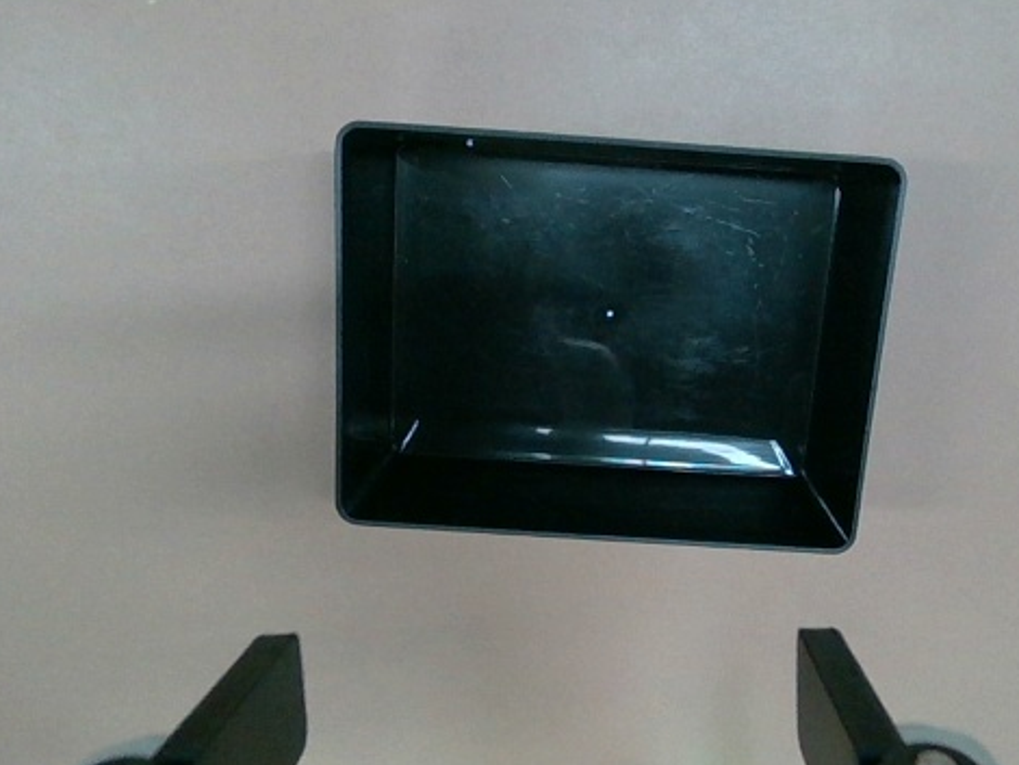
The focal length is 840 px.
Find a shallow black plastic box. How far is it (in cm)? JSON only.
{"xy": [603, 336], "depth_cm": 59.0}
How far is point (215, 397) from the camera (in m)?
0.599
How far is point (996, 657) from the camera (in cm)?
64.3
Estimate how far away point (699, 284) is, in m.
0.581
